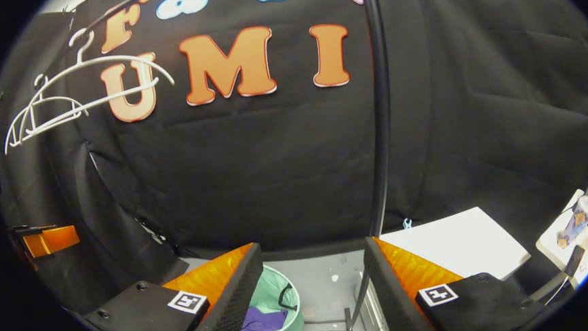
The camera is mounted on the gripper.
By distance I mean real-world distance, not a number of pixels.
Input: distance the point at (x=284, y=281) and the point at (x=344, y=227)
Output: Taking depth into account, the point at (x=284, y=281) and the point at (x=344, y=227) are 70.5 cm apart.
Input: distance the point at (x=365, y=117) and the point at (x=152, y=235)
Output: Taking depth into account, the point at (x=365, y=117) and the point at (x=152, y=235) are 150.8 cm apart.
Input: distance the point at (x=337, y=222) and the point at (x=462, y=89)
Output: Taking depth into account, the point at (x=337, y=222) and the point at (x=462, y=89) are 110.6 cm apart.
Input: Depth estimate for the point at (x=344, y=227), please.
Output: The point at (x=344, y=227) has a depth from the camera of 129.2 cm.
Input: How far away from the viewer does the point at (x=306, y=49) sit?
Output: The distance between the lens and the point at (x=306, y=49) is 77.1 cm.
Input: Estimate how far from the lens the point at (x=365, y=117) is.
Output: Along the camera's viewing axis, the point at (x=365, y=117) is 94.2 cm out.
